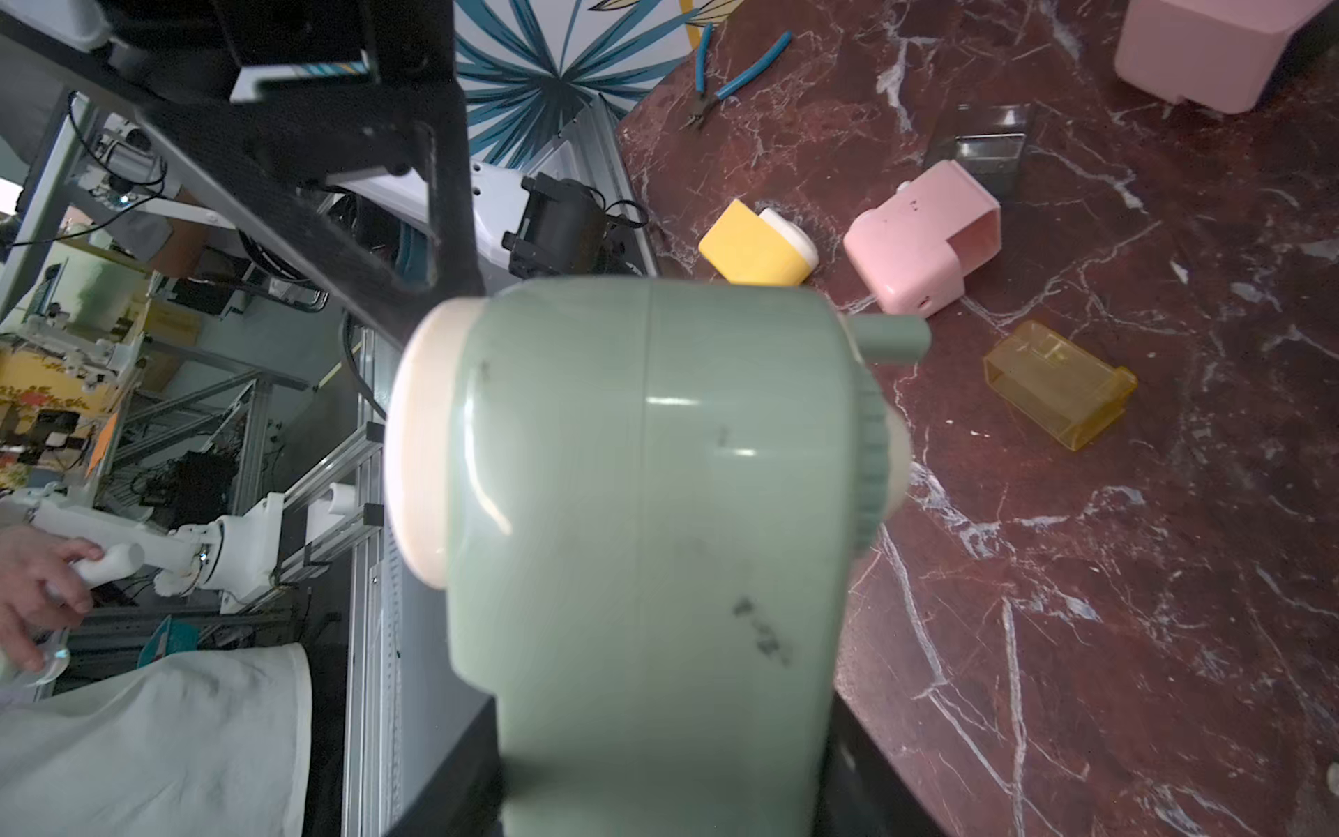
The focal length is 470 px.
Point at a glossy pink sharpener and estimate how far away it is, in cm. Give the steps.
Position in the image: (923, 239)
Opposite edges: (897, 191), (963, 292)
Apparent span = sqrt((963 - 897)^2 + (292 - 191)^2) = 121 px
True span: about 7.6 cm
Distance from the camera = focal length * true span / apparent span = 470 * 7.6 / 121 = 29.5 cm
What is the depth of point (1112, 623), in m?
0.25
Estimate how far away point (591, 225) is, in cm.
38.7
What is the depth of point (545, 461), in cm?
5.9
